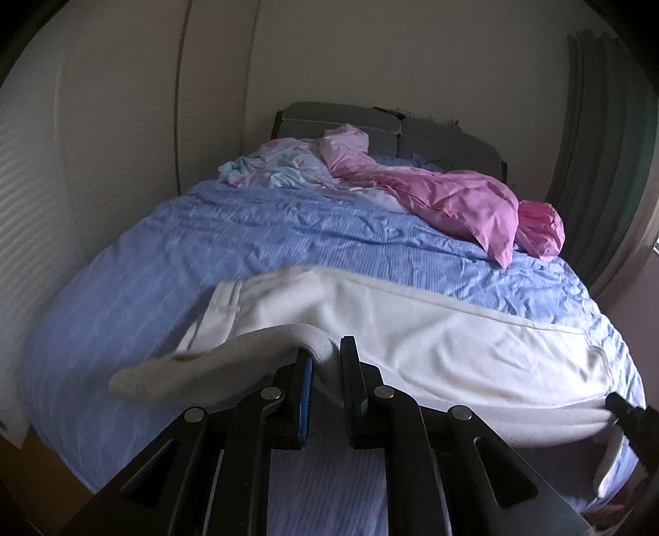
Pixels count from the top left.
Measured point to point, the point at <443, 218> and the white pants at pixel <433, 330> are 0.415 metres apart.
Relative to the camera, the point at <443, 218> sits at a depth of 0.664 metres.
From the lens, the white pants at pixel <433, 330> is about 0.388 metres away.
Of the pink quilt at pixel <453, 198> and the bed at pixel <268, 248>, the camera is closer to the bed.
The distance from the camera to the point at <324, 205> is 0.685 metres.
